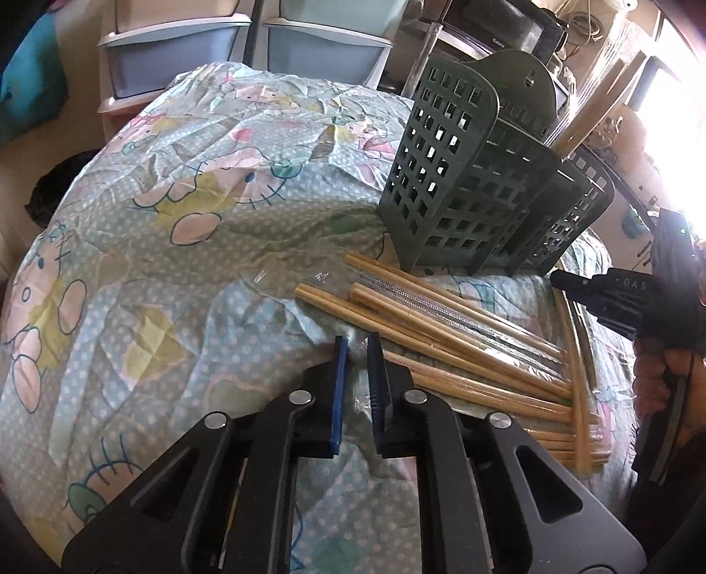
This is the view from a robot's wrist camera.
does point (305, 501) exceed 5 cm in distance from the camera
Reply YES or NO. YES
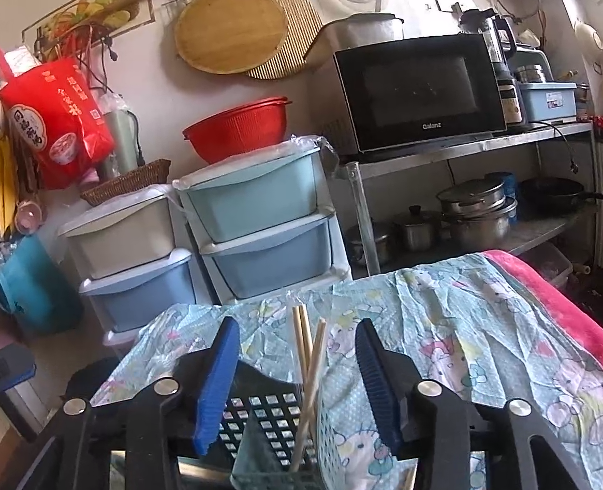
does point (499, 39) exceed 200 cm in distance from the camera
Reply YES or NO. NO
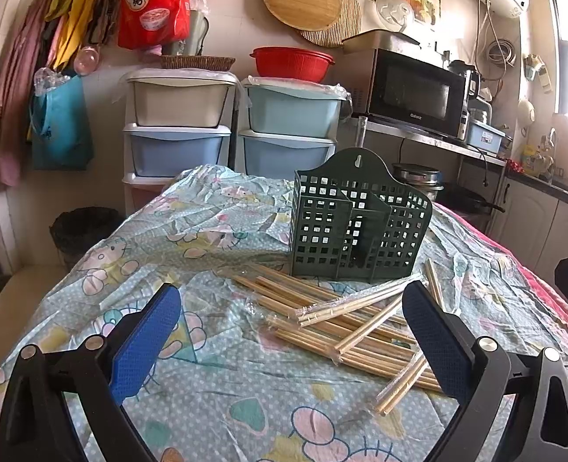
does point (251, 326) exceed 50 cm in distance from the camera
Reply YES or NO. NO
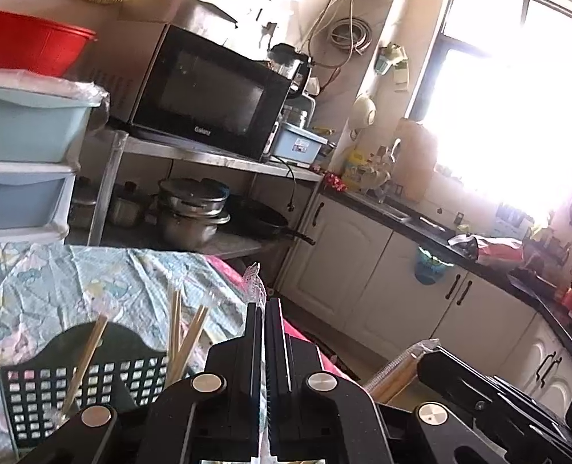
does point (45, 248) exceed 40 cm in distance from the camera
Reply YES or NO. YES
